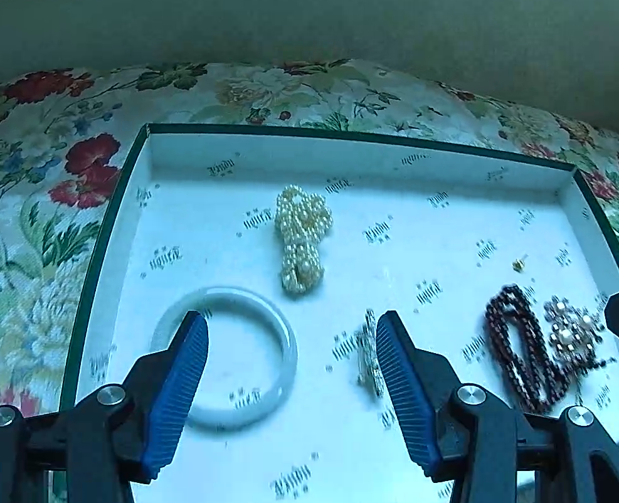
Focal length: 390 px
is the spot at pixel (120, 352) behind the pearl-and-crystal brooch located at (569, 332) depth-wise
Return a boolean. false
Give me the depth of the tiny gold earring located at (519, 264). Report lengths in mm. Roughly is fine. roughly 235 millimeters
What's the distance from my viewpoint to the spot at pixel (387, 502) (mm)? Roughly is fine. roughly 148 millimeters
